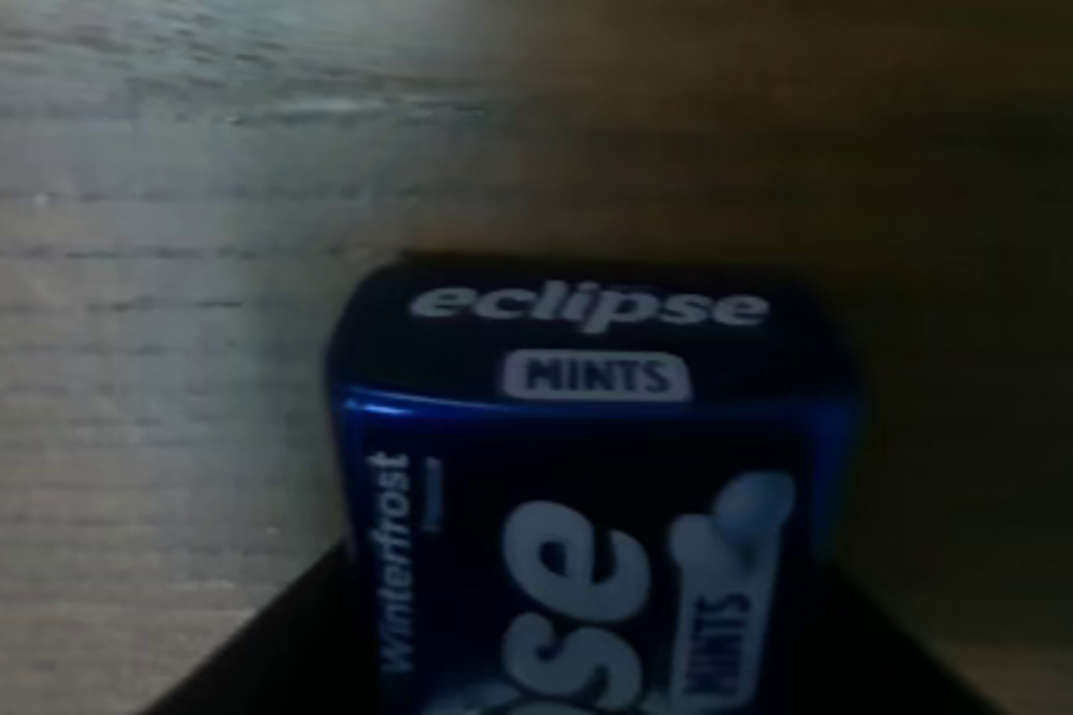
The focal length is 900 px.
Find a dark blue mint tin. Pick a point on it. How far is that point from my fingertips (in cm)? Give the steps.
Where the fingertips would meet: pixel (592, 533), depth ~ 9.9 cm
Dark blue mint tin: pixel (598, 411), depth ~ 6.2 cm
Forward = object depth - fingertip depth = 6.2 - 9.9 = -3.7 cm
Right of the fingertips ~ 0.0 cm
Down from the fingertips ~ -2.0 cm
Straight-line distance = sqrt(forward**2 + right**2 + down**2) = sqrt((-3.7)**2 + 0.0**2 + (-2.0)**2) = 4.2 cm
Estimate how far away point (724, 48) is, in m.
0.073
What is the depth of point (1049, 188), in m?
0.079
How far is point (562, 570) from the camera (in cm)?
6.6
